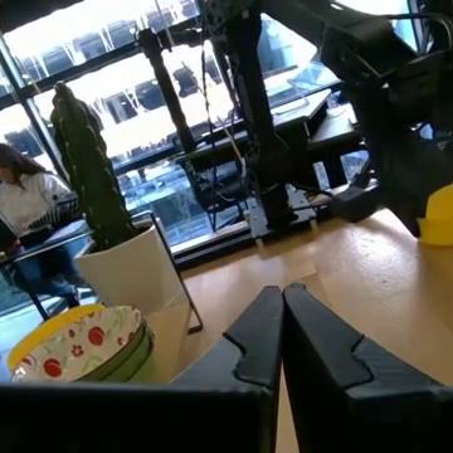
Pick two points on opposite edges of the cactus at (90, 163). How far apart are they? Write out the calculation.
True span ~ 5.9 cm
Opposite edges: (67, 172), (107, 157)
Span in the image = sqrt((107 - 67)**2 + (172 - 157)**2) = 43 px
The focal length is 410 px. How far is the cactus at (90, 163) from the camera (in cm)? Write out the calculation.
Distance from the camera = focal length * true span / span in the image = 410 * 5.9 / 43 = 56.3 cm
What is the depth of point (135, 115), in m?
3.237
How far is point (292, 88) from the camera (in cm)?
304.6
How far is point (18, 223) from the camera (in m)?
2.340
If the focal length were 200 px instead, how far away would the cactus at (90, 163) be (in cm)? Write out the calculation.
Distance from the camera = focal length * true span / span in the image = 200 * 5.9 / 43 = 27.4 cm
